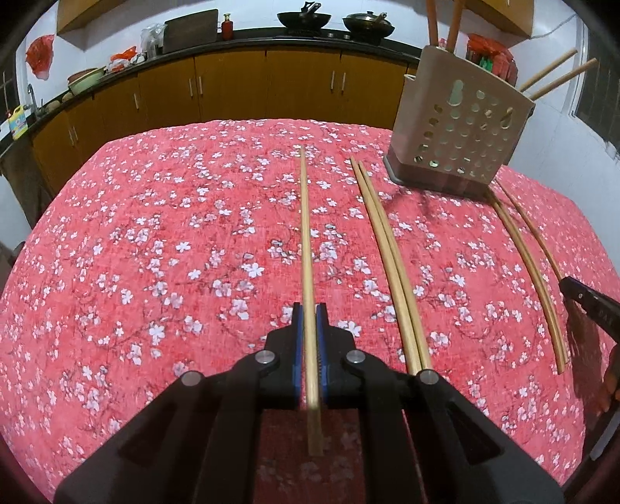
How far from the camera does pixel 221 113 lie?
3.621ft

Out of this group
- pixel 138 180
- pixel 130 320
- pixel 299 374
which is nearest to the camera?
pixel 299 374

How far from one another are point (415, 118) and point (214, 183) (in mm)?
190

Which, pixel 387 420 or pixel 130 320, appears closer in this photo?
pixel 387 420

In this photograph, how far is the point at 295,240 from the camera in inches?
6.46

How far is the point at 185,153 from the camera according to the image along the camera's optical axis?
0.776 feet

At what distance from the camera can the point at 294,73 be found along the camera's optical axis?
967 mm

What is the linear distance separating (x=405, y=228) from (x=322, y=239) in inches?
2.80

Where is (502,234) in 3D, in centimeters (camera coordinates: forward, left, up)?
(19.4, -20.9, 2.0)

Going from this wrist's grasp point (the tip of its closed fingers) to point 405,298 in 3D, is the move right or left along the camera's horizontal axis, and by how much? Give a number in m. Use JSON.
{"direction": "right", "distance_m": 0.060}

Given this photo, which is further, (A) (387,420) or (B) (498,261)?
(B) (498,261)

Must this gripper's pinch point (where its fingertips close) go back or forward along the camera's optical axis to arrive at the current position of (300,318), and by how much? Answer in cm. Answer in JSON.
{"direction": "back", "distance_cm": 2.5}

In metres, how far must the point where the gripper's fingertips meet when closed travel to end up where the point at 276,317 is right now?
0.018

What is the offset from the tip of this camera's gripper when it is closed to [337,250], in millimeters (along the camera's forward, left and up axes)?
(31, -20, 37)

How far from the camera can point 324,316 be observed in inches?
4.21

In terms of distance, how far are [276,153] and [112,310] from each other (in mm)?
214

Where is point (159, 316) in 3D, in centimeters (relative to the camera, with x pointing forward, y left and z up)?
(11.9, 9.0, -3.8)

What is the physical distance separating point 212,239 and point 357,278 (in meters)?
0.102

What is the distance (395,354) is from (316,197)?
0.136 meters

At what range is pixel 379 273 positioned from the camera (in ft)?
0.500

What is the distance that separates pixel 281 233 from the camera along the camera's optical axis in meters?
0.167

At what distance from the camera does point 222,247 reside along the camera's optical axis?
0.155 m

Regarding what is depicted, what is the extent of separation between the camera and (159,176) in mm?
208

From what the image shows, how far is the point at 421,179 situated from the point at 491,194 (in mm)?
120

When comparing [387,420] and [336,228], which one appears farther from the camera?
[336,228]

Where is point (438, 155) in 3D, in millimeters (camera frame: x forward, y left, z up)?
(193, -125, 95)

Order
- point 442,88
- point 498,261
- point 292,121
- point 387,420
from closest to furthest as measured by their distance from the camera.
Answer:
1. point 387,420
2. point 442,88
3. point 498,261
4. point 292,121
